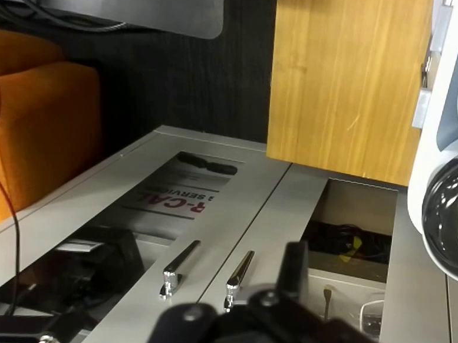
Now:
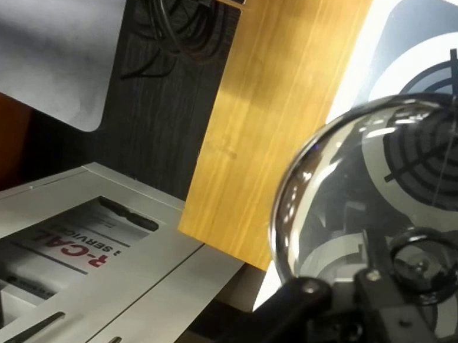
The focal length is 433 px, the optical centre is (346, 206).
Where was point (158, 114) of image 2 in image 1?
[210, 62]
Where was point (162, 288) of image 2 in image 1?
[267, 212]
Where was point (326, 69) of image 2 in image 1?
out of view
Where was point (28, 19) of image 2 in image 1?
out of view
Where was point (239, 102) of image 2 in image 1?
[298, 13]
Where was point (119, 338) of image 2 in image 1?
[252, 251]
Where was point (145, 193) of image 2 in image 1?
[216, 142]
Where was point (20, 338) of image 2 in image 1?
[175, 264]
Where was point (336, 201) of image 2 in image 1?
out of view
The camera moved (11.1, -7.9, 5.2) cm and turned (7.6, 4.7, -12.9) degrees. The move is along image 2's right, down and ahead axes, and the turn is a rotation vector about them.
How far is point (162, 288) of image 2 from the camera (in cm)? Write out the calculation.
Match in image 1: (267, 212)
Lens distortion: small
With the camera's turn undone = (267, 212) rotated by (-7.6, -4.7, 12.9) degrees = (223, 248)
Parallax in x = 223 - 162 = 61 px
Pixels from centre = 223 - 346 = -123 px
Depth = (focal length * move right - pixels from centre * move ahead) / parallax = (433 * 11.1 - (-123) * 5.2) / 61 = (4806.3 - (-639.6)) / 61 = 5445.9 / 61 = 89.3 cm
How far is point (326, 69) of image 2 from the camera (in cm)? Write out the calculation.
Match in image 1: out of view, so can't triangulate
Depth by eye: about 75.2 cm
